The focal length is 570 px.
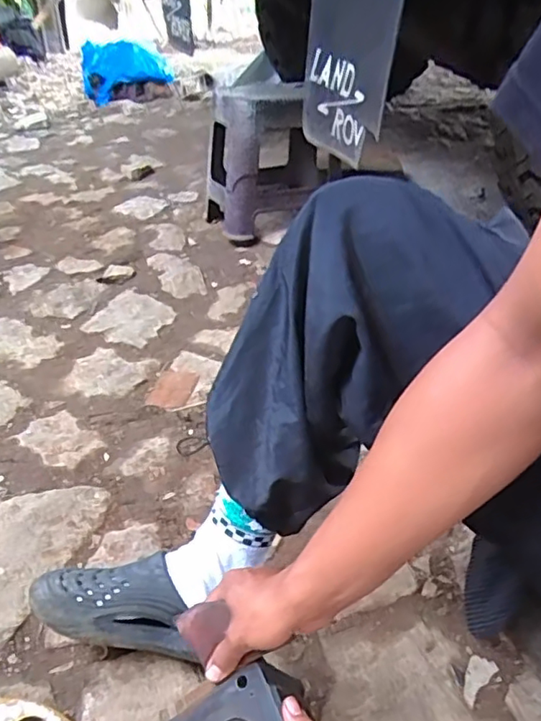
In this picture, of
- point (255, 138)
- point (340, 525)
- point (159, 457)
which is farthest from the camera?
point (255, 138)

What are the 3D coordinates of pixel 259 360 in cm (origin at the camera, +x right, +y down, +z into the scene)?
(-1.3, 0.5, 57.3)

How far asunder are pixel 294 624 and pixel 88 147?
6.755 ft

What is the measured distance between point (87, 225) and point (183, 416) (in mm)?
829

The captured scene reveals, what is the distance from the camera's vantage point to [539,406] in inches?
14.02

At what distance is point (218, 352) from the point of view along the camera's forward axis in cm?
116.5

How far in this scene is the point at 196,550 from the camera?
63.0 centimetres

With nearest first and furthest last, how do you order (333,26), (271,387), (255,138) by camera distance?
1. (271,387)
2. (333,26)
3. (255,138)

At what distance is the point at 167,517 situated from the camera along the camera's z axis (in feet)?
2.699

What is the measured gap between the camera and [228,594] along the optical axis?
18.91 inches

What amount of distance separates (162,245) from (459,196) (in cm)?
88.7

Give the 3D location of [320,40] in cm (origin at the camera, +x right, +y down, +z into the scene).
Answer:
(8.8, -60.0, 123.9)

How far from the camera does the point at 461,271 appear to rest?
1.588 feet

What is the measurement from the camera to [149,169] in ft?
6.471

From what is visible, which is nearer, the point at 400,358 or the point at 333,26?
the point at 400,358

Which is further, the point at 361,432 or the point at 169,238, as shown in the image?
the point at 169,238

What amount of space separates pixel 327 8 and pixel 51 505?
1.034 m

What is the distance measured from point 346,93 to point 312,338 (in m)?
0.858

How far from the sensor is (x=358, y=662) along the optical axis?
640 millimetres

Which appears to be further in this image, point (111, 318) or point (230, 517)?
point (111, 318)

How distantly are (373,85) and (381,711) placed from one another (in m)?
0.969

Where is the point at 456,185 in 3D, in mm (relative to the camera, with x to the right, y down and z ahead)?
(545, -495, 1860)

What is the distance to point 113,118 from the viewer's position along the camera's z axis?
2381 millimetres
